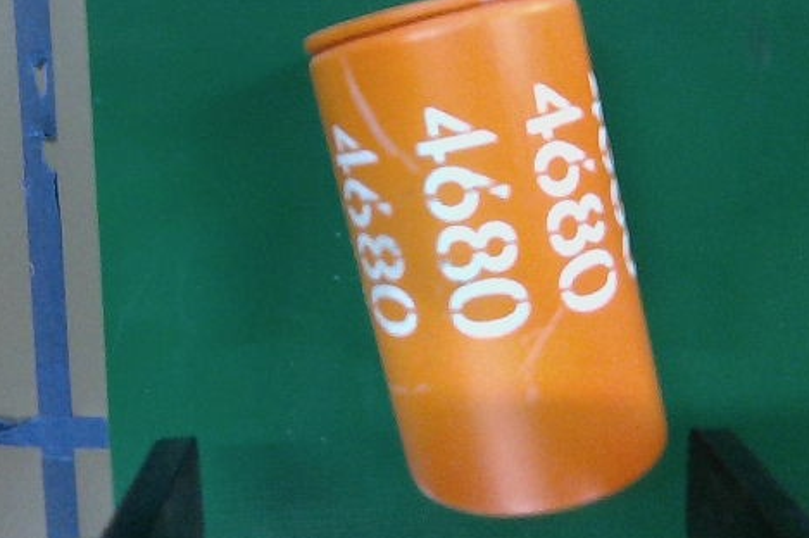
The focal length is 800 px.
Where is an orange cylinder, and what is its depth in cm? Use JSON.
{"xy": [463, 111], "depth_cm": 11.7}
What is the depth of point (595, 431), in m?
0.123
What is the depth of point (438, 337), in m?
0.123
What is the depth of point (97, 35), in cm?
15.3
